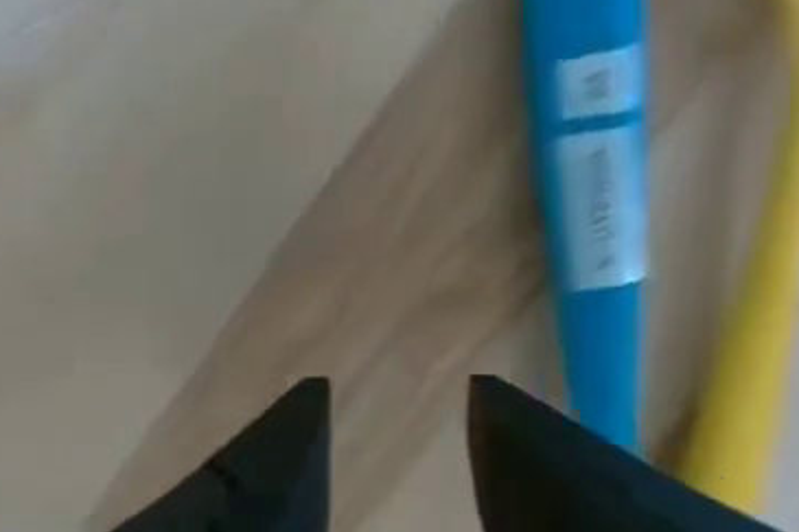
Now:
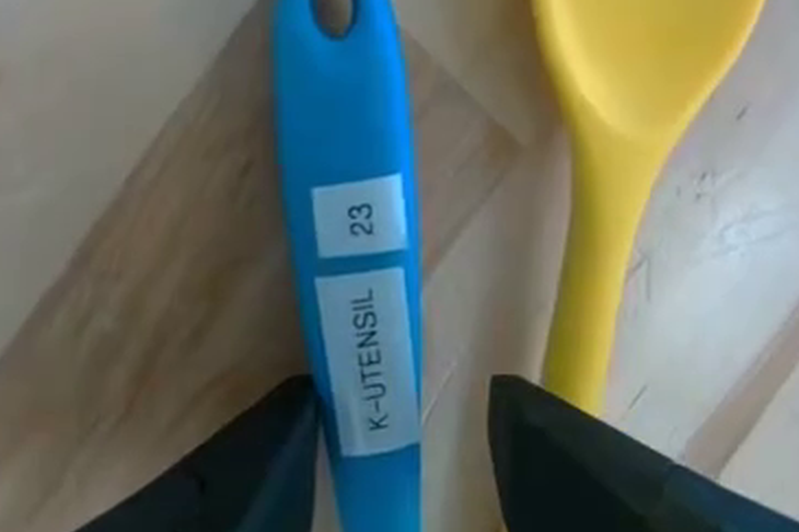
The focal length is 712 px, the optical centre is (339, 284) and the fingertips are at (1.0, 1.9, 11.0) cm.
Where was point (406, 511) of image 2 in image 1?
[626, 342]
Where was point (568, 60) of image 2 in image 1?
out of view
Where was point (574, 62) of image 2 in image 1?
out of view
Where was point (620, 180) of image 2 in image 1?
out of view
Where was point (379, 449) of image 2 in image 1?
[604, 284]
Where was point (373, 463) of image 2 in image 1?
[597, 296]
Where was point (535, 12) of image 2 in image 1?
out of view
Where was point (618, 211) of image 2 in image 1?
out of view
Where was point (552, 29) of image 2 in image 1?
out of view
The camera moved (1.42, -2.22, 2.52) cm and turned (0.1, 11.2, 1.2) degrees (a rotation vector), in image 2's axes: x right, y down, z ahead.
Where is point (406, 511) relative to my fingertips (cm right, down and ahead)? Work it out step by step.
In image 1: (626, 342)
Lens distortion: small
Without the rotation = (626, 342) rotated by (-0.1, -11.2, -1.2) degrees = (475, 336)
Parallax in y = 336 − 511 = -175 px
Pixels from centre = 336 − 284 = 52 px
Depth = (focal length × move down − pixels from centre × move ahead) ÷ parallax = (712 × (-2.22) − 52 × 2.52) ÷ (-175) = (-1580.64 − 131.04) ÷ (-175) = -1711.68 ÷ (-175) = 9.8 cm
Right of the camera = (x − centre x) × depth ÷ focal length = (406 − 339) × 9.8 ÷ 712 = 0.9 cm
Down from the camera = (y − centre y) × depth ÷ focal length = (511 − 284) × 9.8 ÷ 712 = 3.1 cm
From the fingertips = (right, down, depth) − fingertips = (0.9, 3.1, 9.8) − (1.0, 1.9, 11.0) = (-0.1, 1.2, -1.2) cm
If I closed now, would that point be between the fingertips? yes
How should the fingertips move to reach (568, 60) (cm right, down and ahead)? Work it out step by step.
In image 1: out of view, so can't triangulate
Depth ≈ 9.2 cm
Right of the camera = (x − centre x) × depth ÷ focal length = (568 − 339) × 9.2 ÷ 712 = 3.0 cm
Down from the camera = (y − centre y) × depth ÷ focal length = (60 − 284) × 9.2 ÷ 712 = -2.9 cm
From the fingertips = (right, down, depth) − fingertips = (3.0, -2.9, 9.2) − (1.0, 1.9, 11.0) = (2.0, -4.8, -1.8) cm
If I closed now, would that point be between the fingertips? no
